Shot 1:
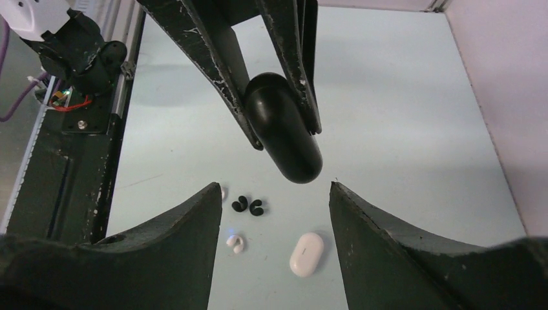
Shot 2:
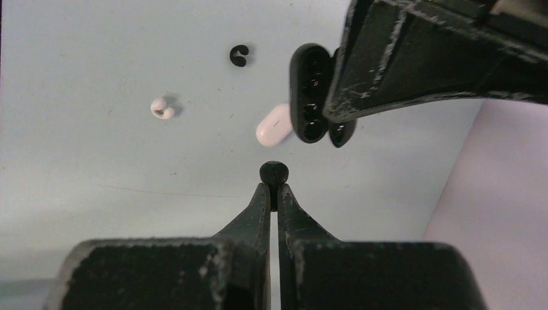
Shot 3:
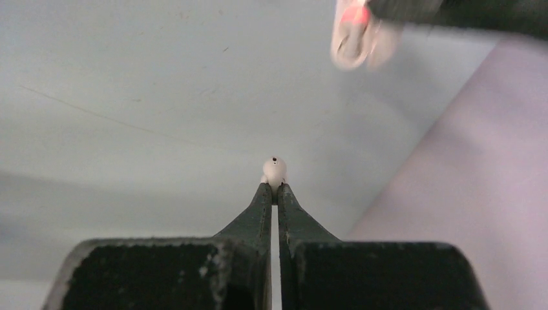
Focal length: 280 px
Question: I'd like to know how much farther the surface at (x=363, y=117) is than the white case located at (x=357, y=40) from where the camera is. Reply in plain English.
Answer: It's 30.8 cm farther away.

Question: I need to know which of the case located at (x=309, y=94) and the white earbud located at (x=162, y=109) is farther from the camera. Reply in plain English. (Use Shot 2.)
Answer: It would be the white earbud.

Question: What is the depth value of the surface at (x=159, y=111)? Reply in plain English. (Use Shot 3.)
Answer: Roughly 31.1 cm from the viewpoint.

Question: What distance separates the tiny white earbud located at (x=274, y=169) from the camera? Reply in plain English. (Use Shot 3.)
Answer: 14.3 cm or so.

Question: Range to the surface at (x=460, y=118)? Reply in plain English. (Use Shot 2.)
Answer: 51.6 cm or so.

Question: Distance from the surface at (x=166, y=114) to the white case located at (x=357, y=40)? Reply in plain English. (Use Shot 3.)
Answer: I'd say 23.3 cm.

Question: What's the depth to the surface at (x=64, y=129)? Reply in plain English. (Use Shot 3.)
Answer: It's 27.7 cm away.

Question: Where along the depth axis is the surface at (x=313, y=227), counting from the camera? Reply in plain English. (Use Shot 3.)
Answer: That's 8.7 cm.

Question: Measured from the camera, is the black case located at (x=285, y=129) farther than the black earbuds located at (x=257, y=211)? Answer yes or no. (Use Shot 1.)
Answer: No.

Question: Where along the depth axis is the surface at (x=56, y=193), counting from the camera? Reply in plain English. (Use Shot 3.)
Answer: I'd estimate 30.5 cm.

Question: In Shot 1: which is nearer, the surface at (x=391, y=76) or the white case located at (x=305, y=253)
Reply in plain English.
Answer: The white case located at (x=305, y=253) sits closer.

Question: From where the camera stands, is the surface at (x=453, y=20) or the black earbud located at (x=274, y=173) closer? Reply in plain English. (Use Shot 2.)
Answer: Should be the surface at (x=453, y=20).

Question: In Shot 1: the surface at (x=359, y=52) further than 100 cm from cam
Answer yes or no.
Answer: No.

